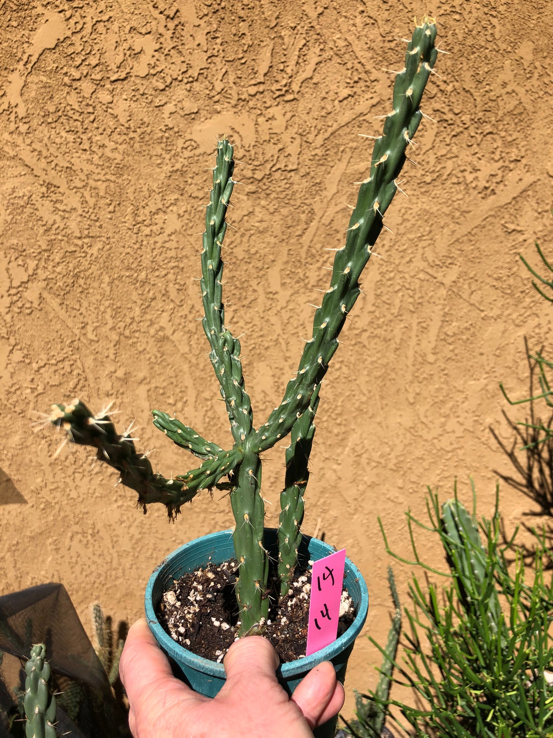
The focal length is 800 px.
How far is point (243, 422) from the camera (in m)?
0.389
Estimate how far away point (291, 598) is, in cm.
44.1
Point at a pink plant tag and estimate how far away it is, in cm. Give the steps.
Position in the image: (325, 601)
Endpoints: (314, 652), (336, 551)
Size in the image = √((336 − 314)² + (652 − 551)²) = 103 px
Real size ≈ 4.9 cm
Distance from the camera = focal length × real size ÷ size in the image = 800 × 4.9 ÷ 103 = 38.1 cm
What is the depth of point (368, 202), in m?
0.337
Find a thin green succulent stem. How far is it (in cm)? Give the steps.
Position in the image: (358, 236)
Endpoints: (260, 452), (434, 23)
Size in the image = √((434 − 260)² + (452 − 23)²) = 463 px
Real size ≈ 19.8 cm
Distance from the camera = focal length × real size ÷ size in the image = 800 × 19.8 ÷ 463 = 34.2 cm
